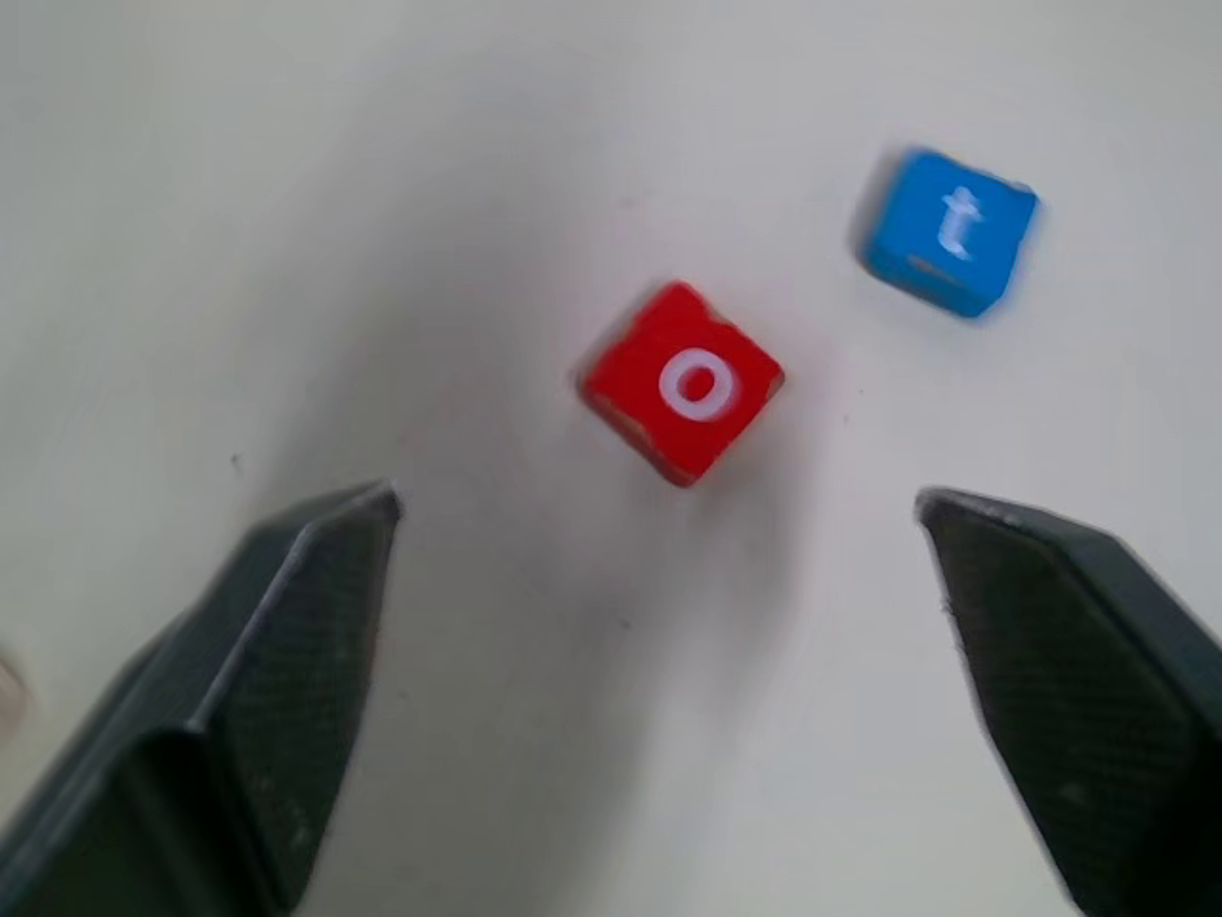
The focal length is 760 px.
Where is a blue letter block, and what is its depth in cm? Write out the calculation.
Position in the image: (948, 234)
Opposite edges: (885, 205), (1015, 260)
Apparent size = sqrt((1015 - 885)^2 + (260 - 205)^2) = 141 px
Real size: about 3.0 cm
Depth = focal length * real size / apparent size = 760 * 3.0 / 141 = 16.2 cm
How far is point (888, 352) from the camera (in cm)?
16.0
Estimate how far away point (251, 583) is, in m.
0.07
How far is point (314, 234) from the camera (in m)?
0.16
